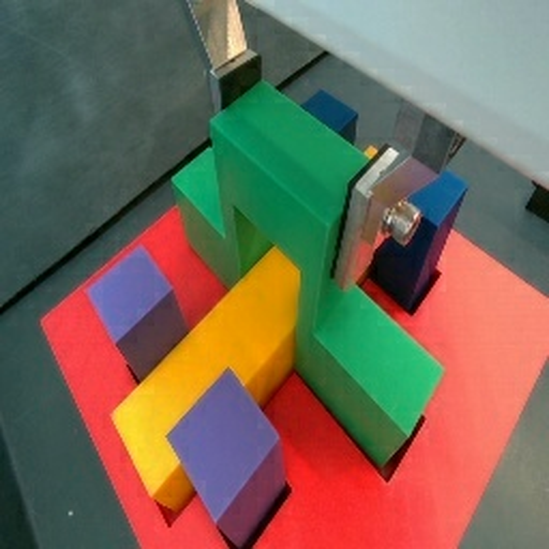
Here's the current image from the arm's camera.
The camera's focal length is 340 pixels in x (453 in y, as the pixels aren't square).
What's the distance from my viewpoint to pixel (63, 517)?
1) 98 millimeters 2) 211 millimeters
2
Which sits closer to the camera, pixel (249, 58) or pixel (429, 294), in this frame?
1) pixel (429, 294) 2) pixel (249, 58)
2
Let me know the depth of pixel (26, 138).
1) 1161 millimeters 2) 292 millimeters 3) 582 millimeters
2
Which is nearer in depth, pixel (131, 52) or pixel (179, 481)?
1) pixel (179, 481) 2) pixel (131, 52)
1
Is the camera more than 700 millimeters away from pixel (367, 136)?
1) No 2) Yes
1
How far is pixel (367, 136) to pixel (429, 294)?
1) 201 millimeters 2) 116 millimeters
1
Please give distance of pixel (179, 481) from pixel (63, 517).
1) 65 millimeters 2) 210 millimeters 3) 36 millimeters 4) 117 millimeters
4
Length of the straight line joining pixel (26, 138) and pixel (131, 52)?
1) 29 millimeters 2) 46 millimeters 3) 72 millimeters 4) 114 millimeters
4
